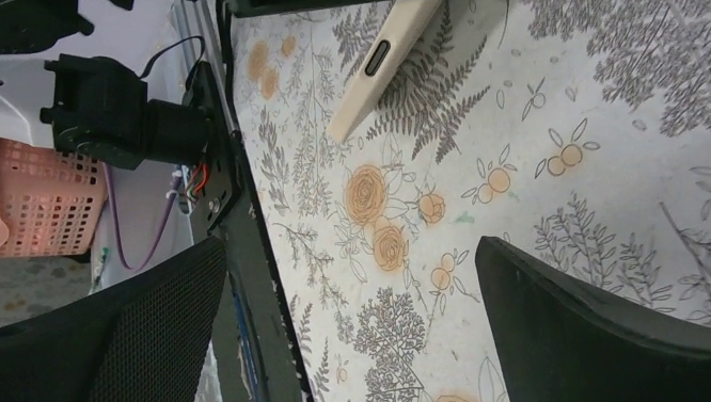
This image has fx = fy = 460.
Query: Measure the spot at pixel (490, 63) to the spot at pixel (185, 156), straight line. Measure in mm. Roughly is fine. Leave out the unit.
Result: 336
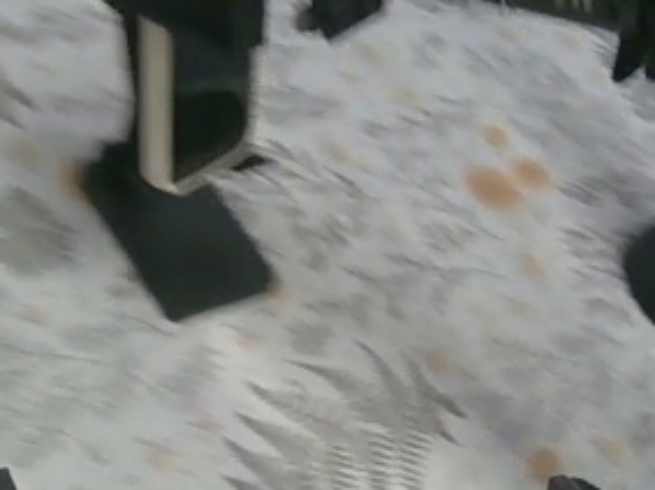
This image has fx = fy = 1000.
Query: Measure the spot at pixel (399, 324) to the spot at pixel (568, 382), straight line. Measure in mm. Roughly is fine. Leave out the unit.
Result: 105
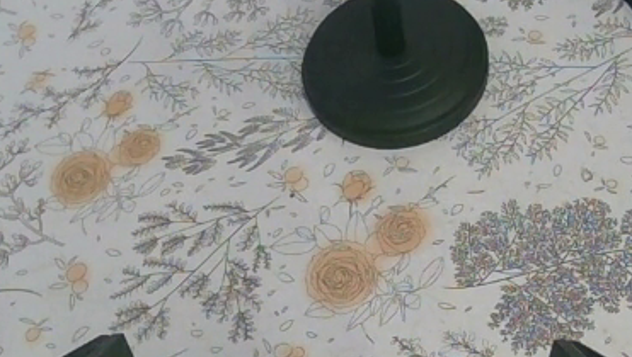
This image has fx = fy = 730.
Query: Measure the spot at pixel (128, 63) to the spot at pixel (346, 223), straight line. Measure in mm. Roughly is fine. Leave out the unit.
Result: 197
